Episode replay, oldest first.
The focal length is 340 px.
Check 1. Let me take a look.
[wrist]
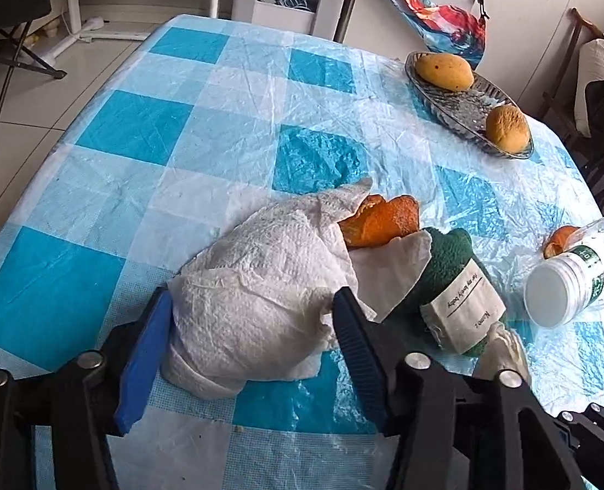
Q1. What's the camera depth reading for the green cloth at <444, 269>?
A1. Around 13.7 centimeters.

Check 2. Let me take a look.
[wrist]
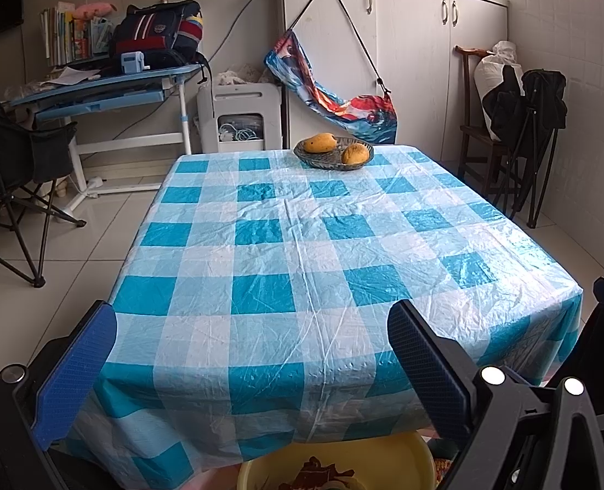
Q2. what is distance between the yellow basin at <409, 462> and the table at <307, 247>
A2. Around 33.0 centimeters.

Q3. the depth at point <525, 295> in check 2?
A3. Around 28.8 centimeters.

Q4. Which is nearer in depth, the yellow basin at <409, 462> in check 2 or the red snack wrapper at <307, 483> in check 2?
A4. The yellow basin.

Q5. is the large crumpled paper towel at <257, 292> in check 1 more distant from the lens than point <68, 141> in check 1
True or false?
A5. False.

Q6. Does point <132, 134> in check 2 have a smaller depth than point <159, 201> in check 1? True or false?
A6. False.

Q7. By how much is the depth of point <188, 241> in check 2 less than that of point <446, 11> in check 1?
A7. 45.4 centimeters.

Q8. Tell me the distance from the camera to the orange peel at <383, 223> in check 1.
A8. Around 15.0 centimeters.

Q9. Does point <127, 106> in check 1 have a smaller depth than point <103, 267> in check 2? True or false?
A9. True.

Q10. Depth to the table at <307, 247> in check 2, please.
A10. Around 37.3 centimeters.

